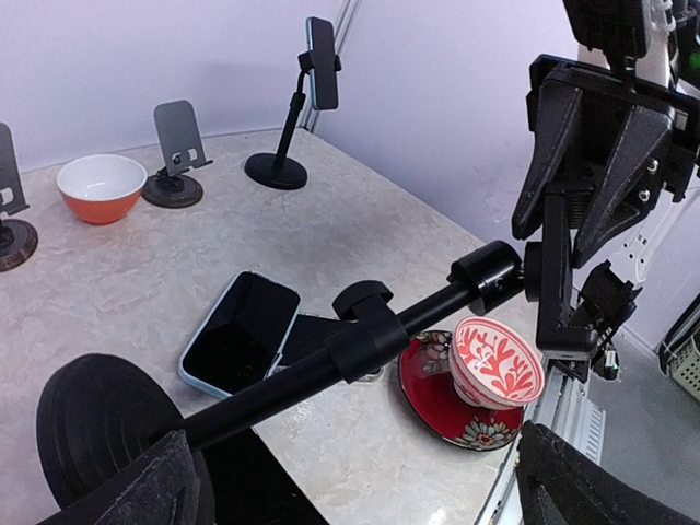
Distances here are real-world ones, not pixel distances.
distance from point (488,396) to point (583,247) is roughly 0.234 meters
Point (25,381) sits 0.230 meters from the camera.
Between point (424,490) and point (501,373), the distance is 0.170 meters.
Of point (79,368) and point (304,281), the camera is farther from point (304,281).
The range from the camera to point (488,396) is 0.327 meters.
